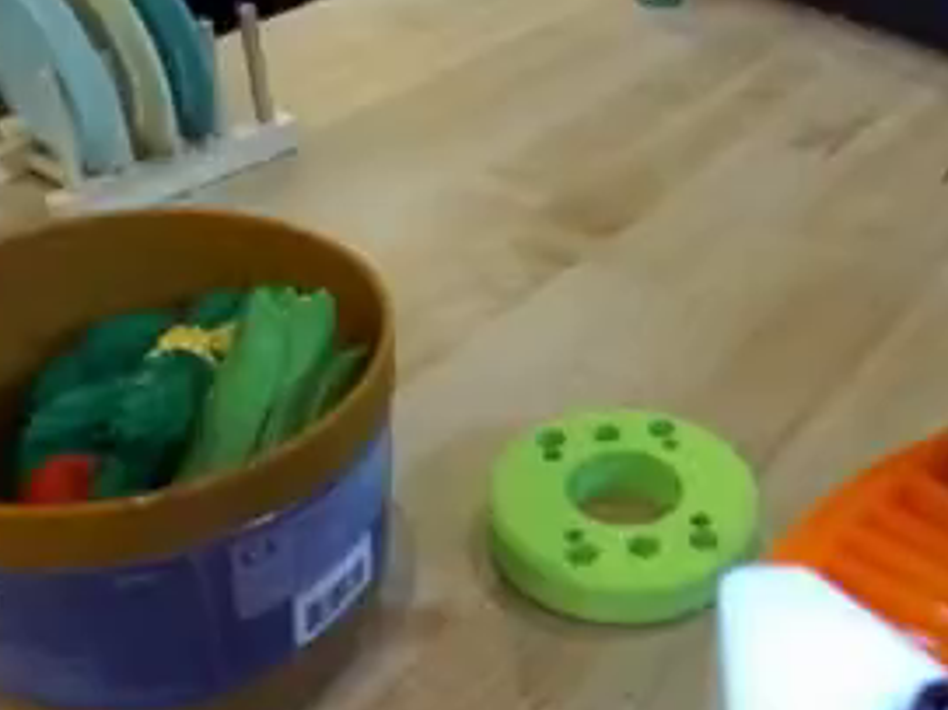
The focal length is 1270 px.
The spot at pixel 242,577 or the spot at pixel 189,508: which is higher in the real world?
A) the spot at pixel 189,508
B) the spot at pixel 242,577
A)
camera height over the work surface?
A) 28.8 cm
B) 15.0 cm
A)
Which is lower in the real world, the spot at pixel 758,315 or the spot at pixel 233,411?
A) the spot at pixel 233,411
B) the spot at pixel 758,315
B)
